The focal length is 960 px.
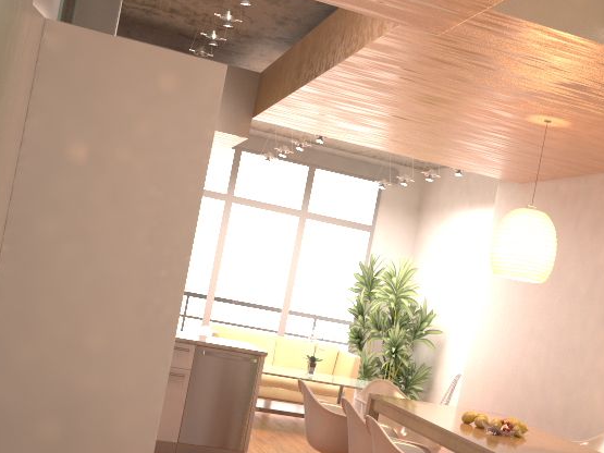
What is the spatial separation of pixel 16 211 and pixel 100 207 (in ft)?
1.03

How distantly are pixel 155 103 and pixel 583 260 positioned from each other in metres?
4.64

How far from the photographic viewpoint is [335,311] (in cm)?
1306

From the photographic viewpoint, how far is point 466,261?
37.7 feet

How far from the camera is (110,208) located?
3885 millimetres

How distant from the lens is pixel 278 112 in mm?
7801

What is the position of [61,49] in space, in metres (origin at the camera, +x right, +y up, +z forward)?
(-0.93, 0.68, 3.85)

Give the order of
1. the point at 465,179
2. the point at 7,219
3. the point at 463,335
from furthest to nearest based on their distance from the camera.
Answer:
the point at 465,179 → the point at 463,335 → the point at 7,219

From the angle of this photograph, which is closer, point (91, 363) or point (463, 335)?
point (91, 363)

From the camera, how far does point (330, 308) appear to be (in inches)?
514

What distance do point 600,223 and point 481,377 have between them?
6.99ft

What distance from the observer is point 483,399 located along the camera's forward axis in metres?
8.71

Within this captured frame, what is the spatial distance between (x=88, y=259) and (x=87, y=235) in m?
0.09

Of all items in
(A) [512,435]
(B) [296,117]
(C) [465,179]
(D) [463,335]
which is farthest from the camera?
(C) [465,179]

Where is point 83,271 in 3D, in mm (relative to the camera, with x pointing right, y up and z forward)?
(-861, -182, 3854)

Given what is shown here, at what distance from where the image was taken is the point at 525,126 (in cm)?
645

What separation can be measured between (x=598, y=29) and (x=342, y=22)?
6.27ft

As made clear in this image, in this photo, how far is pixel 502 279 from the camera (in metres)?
8.87

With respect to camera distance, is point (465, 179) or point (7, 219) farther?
point (465, 179)

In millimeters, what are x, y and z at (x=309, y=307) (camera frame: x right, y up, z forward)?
(105, -1100, 12976)

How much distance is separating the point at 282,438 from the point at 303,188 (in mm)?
4599

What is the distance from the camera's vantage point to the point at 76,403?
3.84 meters
